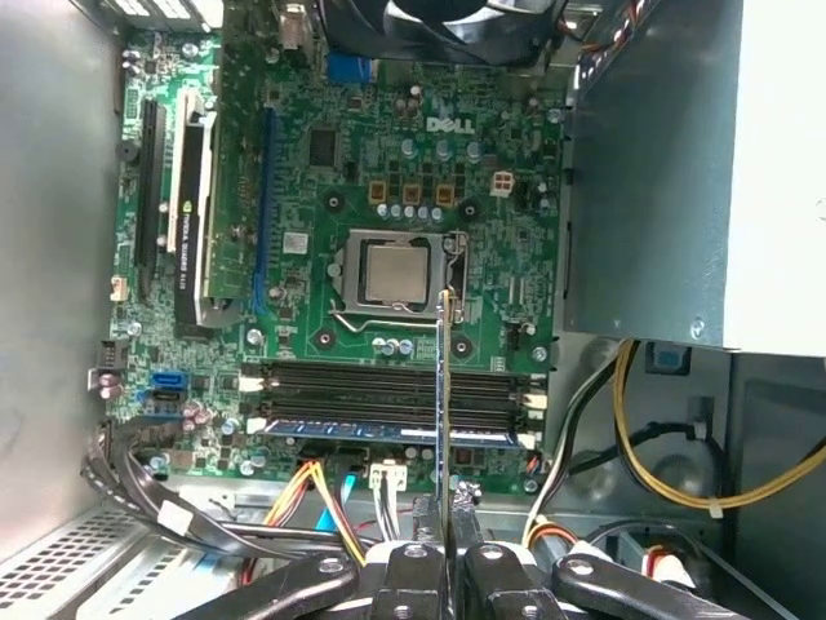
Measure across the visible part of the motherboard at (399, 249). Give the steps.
Real size ~ 24.3 cm
Opposite edges: (116, 233), (555, 258)
Size in pixels = sqrt((555 - 116)**2 + (258 - 233)**2) = 440 px
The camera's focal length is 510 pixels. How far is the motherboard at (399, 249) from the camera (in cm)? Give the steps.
Depth = focal length * real size / size in pixels = 510 * 24.3 / 440 = 28.2 cm
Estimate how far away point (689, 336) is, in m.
0.159
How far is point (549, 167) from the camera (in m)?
0.283
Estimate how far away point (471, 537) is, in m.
0.121
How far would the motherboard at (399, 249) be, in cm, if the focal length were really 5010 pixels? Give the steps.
Depth = focal length * real size / size in pixels = 5010 * 24.3 / 440 = 276.7 cm
